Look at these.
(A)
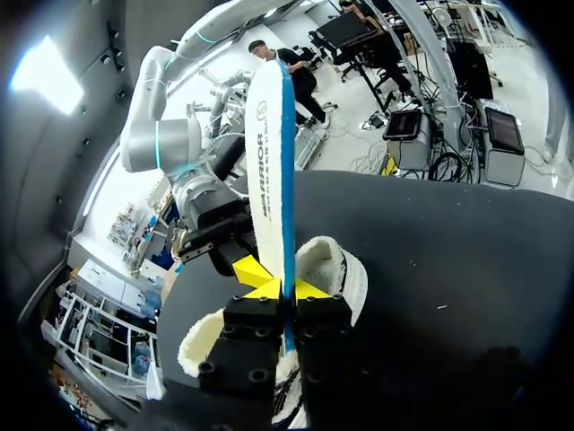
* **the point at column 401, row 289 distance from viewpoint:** 0.139 metres.
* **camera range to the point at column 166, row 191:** 3.622 metres.
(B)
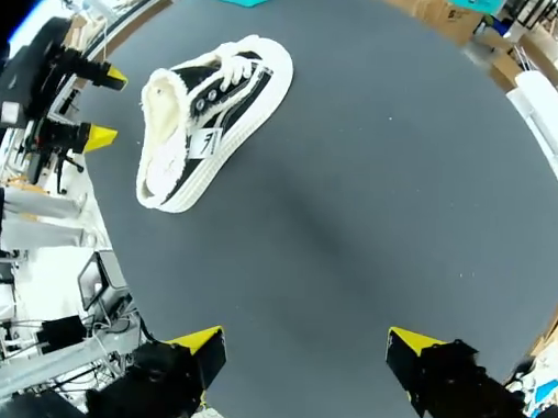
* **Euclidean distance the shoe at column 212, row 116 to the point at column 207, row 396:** 0.341 metres.
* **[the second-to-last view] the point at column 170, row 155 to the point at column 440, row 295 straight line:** 0.381 metres.
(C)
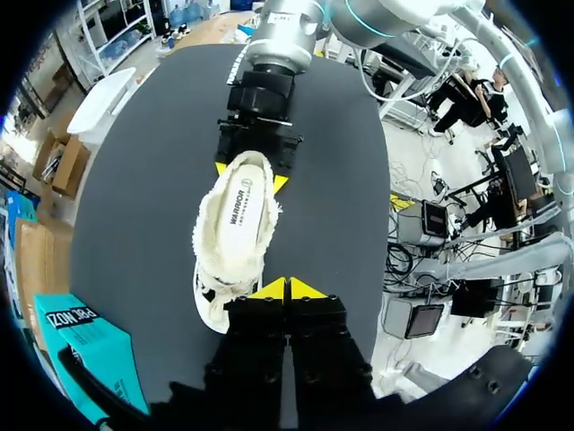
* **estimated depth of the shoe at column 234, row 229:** 0.266 metres.
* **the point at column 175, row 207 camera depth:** 0.278 metres.
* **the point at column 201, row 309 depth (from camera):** 0.211 metres.
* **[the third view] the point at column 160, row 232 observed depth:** 0.263 metres.
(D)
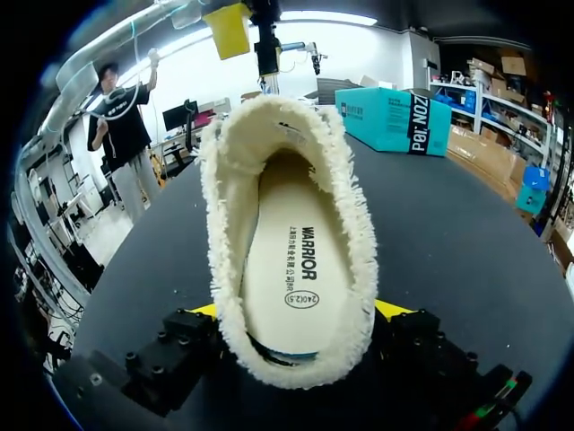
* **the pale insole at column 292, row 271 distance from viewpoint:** 0.100 metres.
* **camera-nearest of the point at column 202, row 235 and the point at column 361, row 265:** The point at column 361, row 265.
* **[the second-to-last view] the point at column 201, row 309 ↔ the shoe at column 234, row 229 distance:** 0.125 metres.
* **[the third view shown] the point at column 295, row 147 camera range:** 0.272 metres.
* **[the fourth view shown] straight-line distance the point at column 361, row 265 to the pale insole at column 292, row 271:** 0.040 metres.
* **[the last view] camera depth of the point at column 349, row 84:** 2.241 metres.
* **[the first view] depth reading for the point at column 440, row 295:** 0.110 metres.
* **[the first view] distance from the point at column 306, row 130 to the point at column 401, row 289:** 1.835 metres.
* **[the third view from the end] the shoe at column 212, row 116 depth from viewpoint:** 0.219 metres.
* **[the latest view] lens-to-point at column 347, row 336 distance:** 0.061 metres.
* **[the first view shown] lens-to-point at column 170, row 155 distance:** 0.251 metres.
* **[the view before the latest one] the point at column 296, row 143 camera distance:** 0.268 metres.
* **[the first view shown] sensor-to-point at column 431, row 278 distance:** 0.124 metres.
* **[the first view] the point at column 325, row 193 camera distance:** 0.282 metres.
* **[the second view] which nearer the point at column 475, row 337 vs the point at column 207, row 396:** The point at column 475, row 337.
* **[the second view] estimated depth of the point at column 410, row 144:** 0.239 metres.
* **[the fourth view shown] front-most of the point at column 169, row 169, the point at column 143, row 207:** The point at column 143, row 207.
